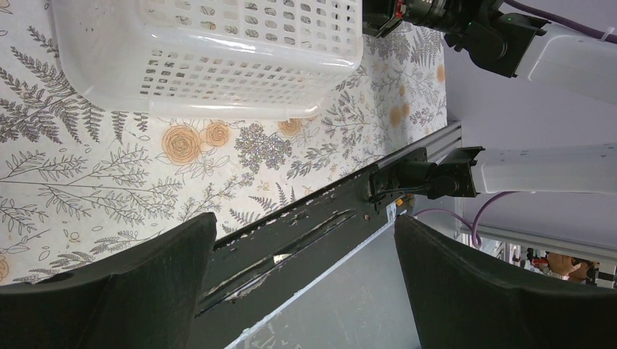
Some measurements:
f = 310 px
Depth comparison between the surface at [194, 223] and the surface at [497, 315]: which is farther? Answer in a sentence.
The surface at [194, 223] sits farther back.

Depth comparison between the surface at [202, 300] and the surface at [79, 109]: which is farther? Answer in a sentence.
The surface at [202, 300] sits farther back.

Depth comparison between the surface at [95, 111] and the surface at [214, 234]: which is farther? Answer in a sentence.
The surface at [95, 111] sits farther back.

How far apart are the surface at [79, 109] and the surface at [202, 300] in real space, point to point? Tell me briefly.
~226 mm

In this picture, how far from the camera is the surface at [151, 288]? Answer in a sentence.
I'd say 89 mm.

What is the direct line distance between the surface at [95, 111] and the surface at [151, 288]? Answer in a sentence.
It comes to 237 mm.

How far is it from the surface at [194, 223] over to the surface at [497, 315]? Tell me briefly.
105 mm

